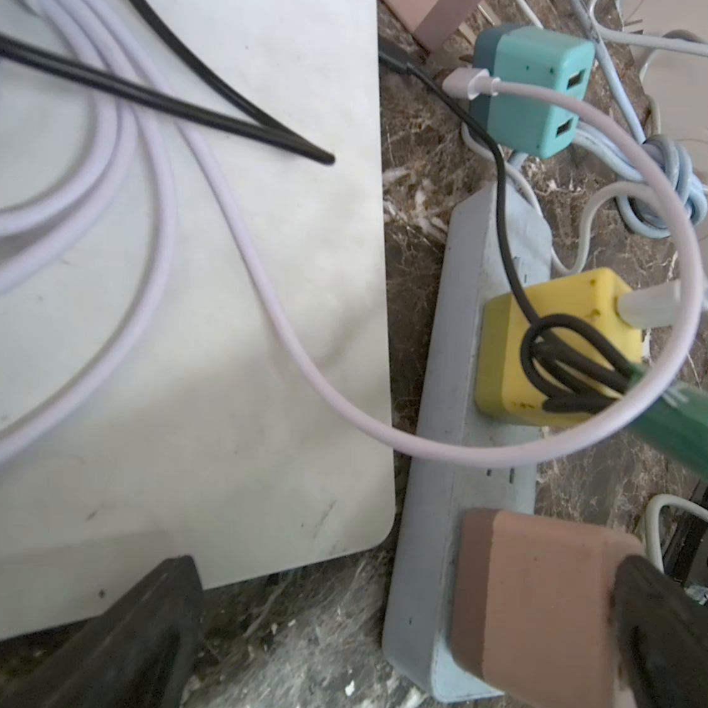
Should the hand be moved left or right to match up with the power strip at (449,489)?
Right
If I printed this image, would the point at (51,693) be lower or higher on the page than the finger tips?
Lower
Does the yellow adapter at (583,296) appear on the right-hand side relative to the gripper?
Yes
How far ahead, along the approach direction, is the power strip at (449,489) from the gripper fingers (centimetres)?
3.9 cm
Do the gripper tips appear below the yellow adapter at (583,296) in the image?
Yes
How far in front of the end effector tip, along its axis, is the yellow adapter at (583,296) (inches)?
2.2 in
